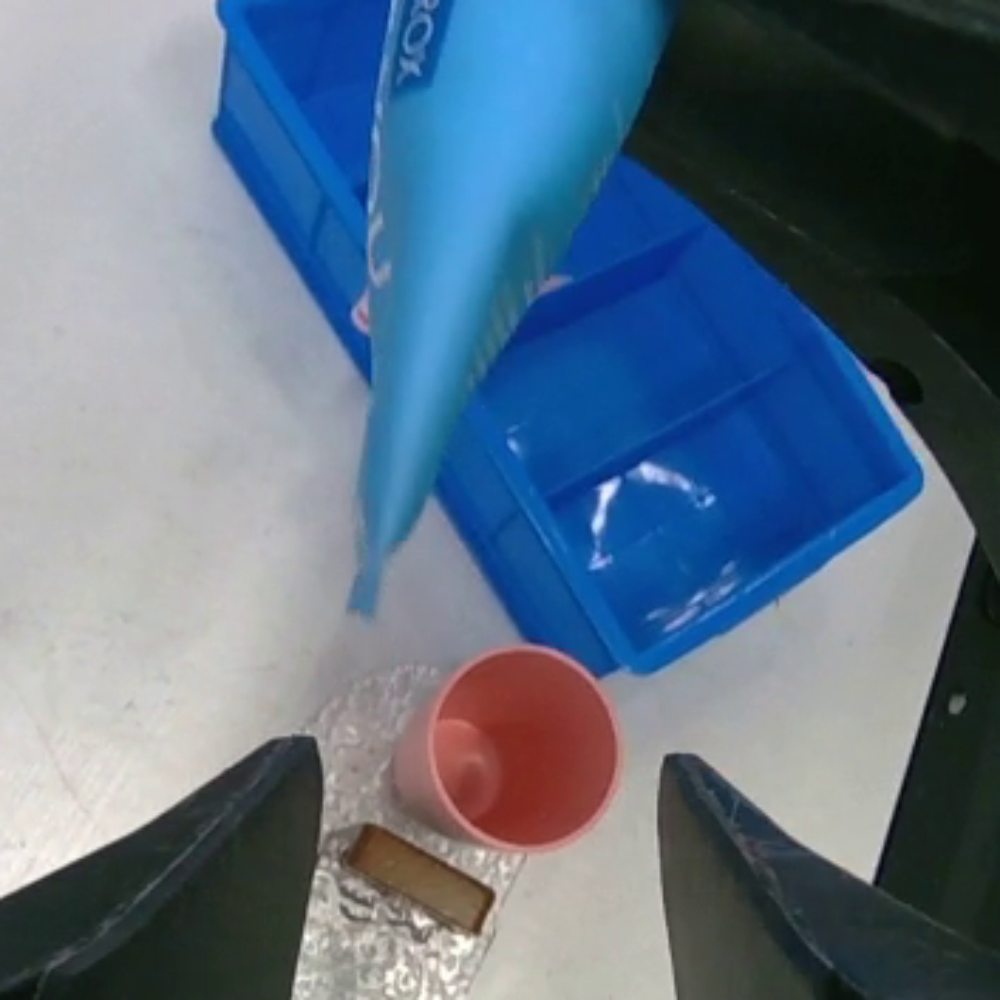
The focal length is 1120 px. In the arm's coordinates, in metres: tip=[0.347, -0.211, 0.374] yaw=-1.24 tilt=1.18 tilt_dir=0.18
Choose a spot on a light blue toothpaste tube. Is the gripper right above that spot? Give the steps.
Light blue toothpaste tube: at (522, 52)
Spot straight below the gripper: (232, 886)
Gap right in the image ≈ -0.014 m (measured in the arm's xy plane; from this camera angle, the point appears right of the landing spot)
Gap up in the image ≈ 0.068 m
Image right, in the arm's axes = (cos(yaw), sin(yaw)) = (cos(-1.24), sin(-1.24)) = (0.325, -0.946)
Image up, in the arm's axes = (-sin(yaw), cos(yaw)) = (0.946, 0.325)
Move = gap right × image right + gap up × image up = -0.014 × (0.325, -0.946) + 0.068 × (0.946, 0.325) = (0.060, 0.035) m
Target = tip + move = (0.347, -0.211) + (0.060, 0.035) = (0.407, -0.176) m
Length of the move = √(0.060² + 0.035²) = 0.069 m
Lined up (within 0.02 m)? 0.069 ≥ 0.02, so no
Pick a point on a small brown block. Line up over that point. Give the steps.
Small brown block: at (398, 865)
Spot straight below the gripper: (232, 886)
Gap right in the image ≈ 0.053 m
Gap up in the image ≈ 0.006 m
Image right, in the arm's axes = (cos(yaw), sin(yaw)) = (cos(-1.24), sin(-1.24)) = (0.325, -0.946)
Image up, in the arm's axes = (-sin(yaw), cos(yaw)) = (0.946, 0.325)
Move = gap right × image right + gap up × image up = 0.053 × (0.325, -0.946) + 0.006 × (0.946, 0.325) = (0.023, -0.048) m
Target = tip + move = (0.347, -0.211) + (0.023, -0.048) = (0.370, -0.259) m
Length of the move = √(0.023² + (-0.048)²) = 0.053 m
Lined up to begin with (within 0.02 m)? 0.053 ≥ 0.02, so no
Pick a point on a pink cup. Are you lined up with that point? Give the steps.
Pink cup: at (511, 757)
Spot straight below the gripper: (232, 886)
Gap right in the image ≈ 0.118 m
Gap up in the image ≈ 0.061 m
Image right, in the arm's axes = (cos(yaw), sin(yaw)) = (cos(-1.24), sin(-1.24)) = (0.325, -0.946)
Image up, in the arm's axes = (-sin(yaw), cos(yaw)) = (0.946, 0.325)
Move = gap right × image right + gap up × image up = 0.118 × (0.325, -0.946) + 0.061 × (0.946, 0.325) = (0.096, -0.092) m
Target = tip + move = (0.347, -0.211) + (0.096, -0.092) = (0.443, -0.303) m
Length of the move = √(0.096² + (-0.092)²) = 0.133 m
Lined up (within 0.02 m)? 0.133 ≥ 0.02, so no
